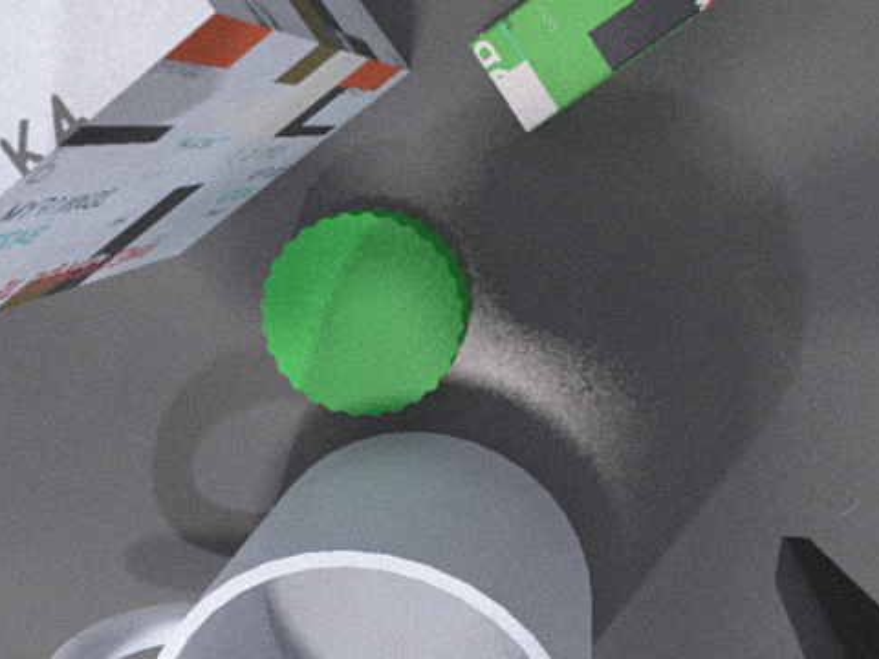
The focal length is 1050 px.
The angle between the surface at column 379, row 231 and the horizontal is 0 deg.
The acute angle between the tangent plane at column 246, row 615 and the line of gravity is 0 deg.
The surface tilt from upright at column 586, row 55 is 90 deg.
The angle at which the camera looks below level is 77 deg.
